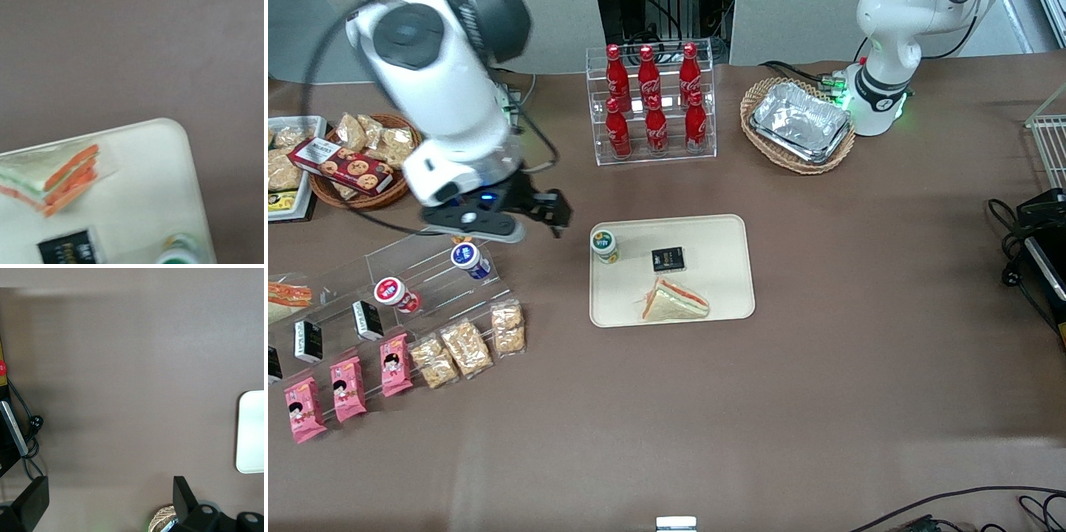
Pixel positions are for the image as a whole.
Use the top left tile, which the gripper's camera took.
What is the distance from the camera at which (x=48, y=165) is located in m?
0.533

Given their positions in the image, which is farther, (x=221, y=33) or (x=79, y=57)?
(x=79, y=57)

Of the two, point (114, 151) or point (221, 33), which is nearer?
point (221, 33)

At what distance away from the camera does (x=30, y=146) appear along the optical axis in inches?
23.55

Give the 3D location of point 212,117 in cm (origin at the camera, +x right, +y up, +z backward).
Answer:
(10.7, 1.9, -54.4)

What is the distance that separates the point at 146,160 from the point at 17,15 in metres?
0.258

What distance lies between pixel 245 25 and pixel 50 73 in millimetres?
268

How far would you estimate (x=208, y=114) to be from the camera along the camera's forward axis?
0.545 meters

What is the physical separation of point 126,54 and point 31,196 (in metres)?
0.214

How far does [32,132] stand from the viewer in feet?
1.956

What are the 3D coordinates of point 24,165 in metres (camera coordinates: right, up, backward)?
(-0.131, -0.041, -0.549)

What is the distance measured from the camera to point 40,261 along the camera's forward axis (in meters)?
0.609

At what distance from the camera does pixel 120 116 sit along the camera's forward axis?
0.570 m

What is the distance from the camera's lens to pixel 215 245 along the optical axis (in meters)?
0.559

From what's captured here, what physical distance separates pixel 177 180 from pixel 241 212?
0.098m

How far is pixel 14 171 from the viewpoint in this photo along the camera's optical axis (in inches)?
20.74

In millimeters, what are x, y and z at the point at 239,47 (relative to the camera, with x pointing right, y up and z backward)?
(141, 111, -529)

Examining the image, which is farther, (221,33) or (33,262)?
(33,262)

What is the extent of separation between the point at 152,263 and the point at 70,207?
136 mm

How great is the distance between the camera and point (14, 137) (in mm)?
602

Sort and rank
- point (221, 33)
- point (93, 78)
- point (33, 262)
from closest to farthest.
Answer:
point (221, 33), point (93, 78), point (33, 262)

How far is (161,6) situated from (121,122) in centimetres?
16.3

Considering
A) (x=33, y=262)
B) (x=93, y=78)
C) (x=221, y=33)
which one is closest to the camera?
(x=221, y=33)
